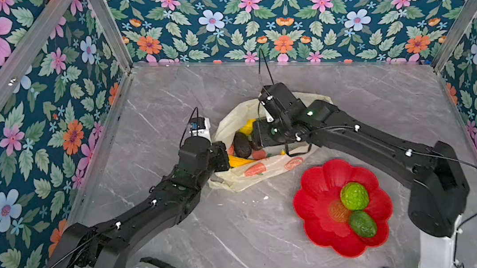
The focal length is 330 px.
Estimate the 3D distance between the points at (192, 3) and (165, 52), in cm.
25.2
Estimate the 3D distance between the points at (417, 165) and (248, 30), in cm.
79.8
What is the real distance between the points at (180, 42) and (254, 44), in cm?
26.7
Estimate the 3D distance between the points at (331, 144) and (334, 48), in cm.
68.4
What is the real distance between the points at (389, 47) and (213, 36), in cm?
65.8
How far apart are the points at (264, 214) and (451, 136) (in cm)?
64.2
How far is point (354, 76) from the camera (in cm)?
120.7
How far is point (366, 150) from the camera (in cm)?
54.9
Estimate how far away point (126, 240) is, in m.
0.475
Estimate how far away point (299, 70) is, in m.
1.223
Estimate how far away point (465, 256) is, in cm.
81.8
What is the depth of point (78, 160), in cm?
98.4
